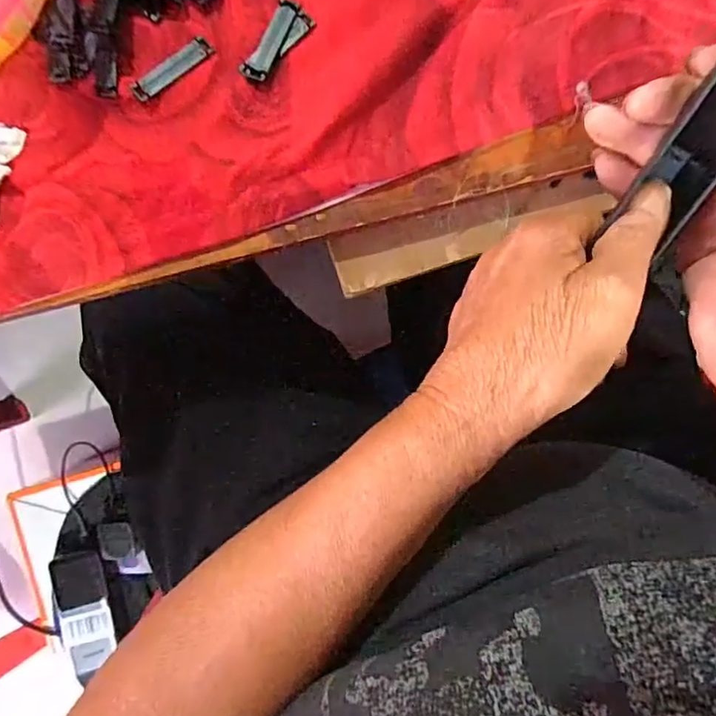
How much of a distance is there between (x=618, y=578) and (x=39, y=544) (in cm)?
66.0

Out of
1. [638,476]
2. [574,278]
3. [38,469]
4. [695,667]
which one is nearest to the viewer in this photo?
[695,667]

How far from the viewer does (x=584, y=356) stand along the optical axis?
0.195 meters

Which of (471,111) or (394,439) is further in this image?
(471,111)

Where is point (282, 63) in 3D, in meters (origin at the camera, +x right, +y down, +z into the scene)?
(-0.039, -0.153, 0.291)

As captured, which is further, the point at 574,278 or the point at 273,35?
the point at 273,35

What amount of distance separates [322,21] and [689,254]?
0.703 feet

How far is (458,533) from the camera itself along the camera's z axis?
0.244 m

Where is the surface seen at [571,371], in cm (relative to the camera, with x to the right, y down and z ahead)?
(7.5, 0.5, 19.4)

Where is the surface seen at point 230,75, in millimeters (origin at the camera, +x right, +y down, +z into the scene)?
(-66, -146, 292)

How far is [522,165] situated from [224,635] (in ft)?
0.863

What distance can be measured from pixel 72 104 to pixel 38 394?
2.027 ft

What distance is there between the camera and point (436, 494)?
20.1 centimetres

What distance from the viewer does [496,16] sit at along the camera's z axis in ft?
0.958

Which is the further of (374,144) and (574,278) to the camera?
(374,144)

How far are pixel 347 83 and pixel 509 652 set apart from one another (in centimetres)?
27.0

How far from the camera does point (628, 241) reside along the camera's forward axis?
21.1 centimetres

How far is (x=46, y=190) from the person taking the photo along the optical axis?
11.18 inches

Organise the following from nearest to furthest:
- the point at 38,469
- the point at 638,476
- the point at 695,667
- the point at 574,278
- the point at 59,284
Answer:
1. the point at 695,667
2. the point at 574,278
3. the point at 638,476
4. the point at 59,284
5. the point at 38,469

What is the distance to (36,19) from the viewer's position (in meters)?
0.278

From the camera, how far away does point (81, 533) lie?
637 millimetres

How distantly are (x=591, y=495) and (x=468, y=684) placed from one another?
11.7cm

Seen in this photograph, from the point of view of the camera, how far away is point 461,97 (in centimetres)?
29.4
